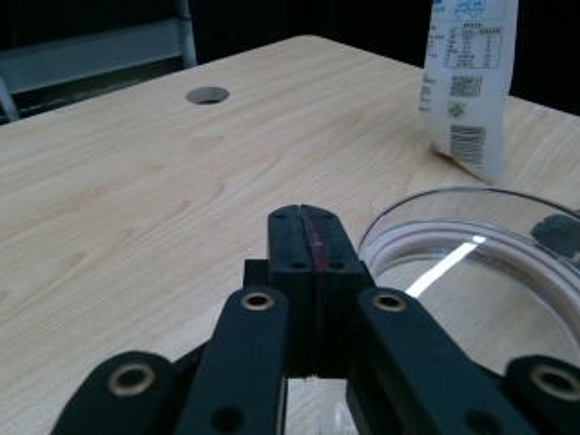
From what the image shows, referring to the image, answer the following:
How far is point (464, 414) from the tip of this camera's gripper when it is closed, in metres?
0.071

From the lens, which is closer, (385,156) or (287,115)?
(385,156)

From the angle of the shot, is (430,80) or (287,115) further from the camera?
(287,115)

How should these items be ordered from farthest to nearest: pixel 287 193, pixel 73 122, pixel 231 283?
pixel 73 122, pixel 287 193, pixel 231 283

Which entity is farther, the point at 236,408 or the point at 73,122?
the point at 73,122

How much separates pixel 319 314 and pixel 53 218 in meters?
0.272

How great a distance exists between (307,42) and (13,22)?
1245 mm

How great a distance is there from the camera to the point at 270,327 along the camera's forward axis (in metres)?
0.064

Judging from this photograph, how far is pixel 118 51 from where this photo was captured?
147.4 cm

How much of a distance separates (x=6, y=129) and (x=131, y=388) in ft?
1.419

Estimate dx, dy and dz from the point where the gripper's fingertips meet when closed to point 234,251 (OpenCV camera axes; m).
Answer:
(-0.039, 0.015, 0.149)

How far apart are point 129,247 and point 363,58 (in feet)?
1.368

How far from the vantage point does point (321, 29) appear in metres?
1.306

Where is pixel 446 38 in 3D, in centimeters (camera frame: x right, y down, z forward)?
(11.6, -13.3, 30.1)

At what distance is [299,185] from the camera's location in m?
0.319

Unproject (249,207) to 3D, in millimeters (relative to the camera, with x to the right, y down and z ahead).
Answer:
(-31, -7, 297)

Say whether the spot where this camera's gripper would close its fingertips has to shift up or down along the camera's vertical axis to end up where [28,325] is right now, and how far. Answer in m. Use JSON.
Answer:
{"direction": "down", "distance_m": 0.054}

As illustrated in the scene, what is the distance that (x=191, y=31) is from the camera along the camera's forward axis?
1583 mm

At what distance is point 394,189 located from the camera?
0.319 m

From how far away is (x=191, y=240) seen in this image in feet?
0.880

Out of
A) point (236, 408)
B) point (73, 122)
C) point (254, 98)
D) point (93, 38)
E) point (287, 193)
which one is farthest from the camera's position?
point (93, 38)

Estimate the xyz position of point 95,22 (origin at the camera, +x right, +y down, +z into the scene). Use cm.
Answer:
(-72.9, -73.0, 141.5)

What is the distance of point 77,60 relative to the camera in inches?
55.09

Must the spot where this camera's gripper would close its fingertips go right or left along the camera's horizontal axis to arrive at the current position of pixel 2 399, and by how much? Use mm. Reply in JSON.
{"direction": "left", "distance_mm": 142}

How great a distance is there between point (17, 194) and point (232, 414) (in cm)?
33.0

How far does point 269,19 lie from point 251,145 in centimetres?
167.8

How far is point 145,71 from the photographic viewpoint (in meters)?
1.590
